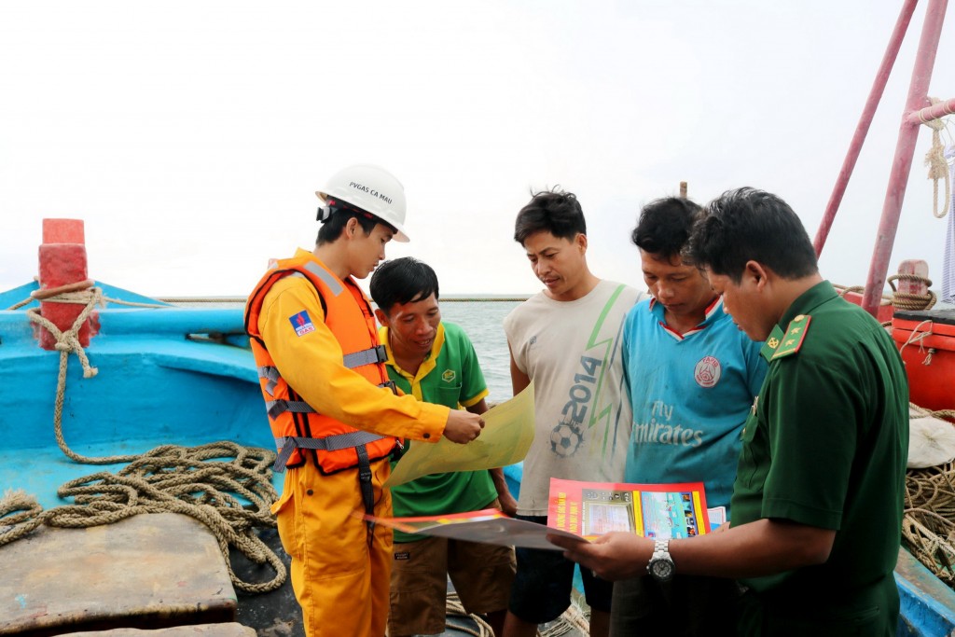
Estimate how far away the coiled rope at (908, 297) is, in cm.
510.5
